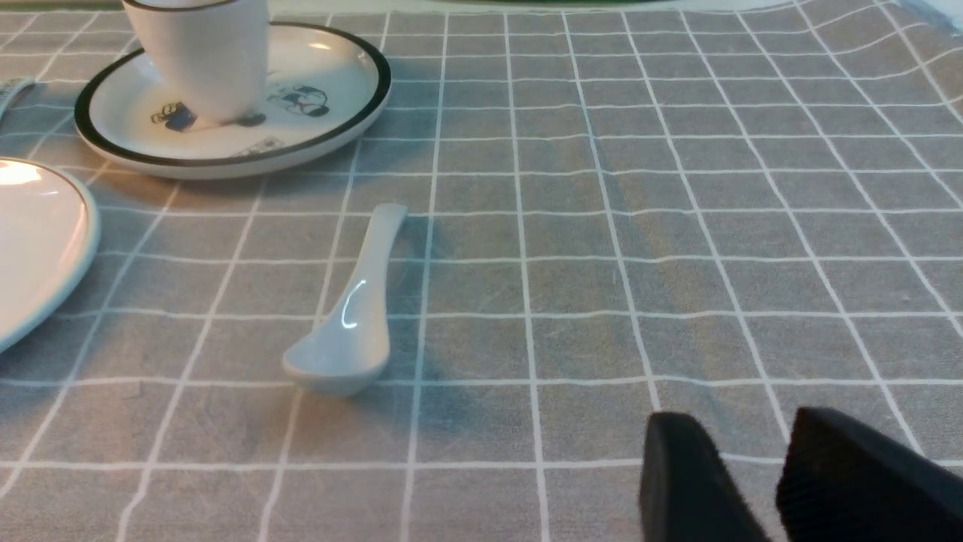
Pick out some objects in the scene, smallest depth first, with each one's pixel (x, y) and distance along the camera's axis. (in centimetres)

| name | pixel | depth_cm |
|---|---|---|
| white ceramic spoon | [348, 351] | 27.4 |
| white plate | [50, 229] | 33.4 |
| white cup | [214, 53] | 38.7 |
| white ceramic spoon | [10, 89] | 45.9 |
| white plate | [326, 86] | 46.1 |

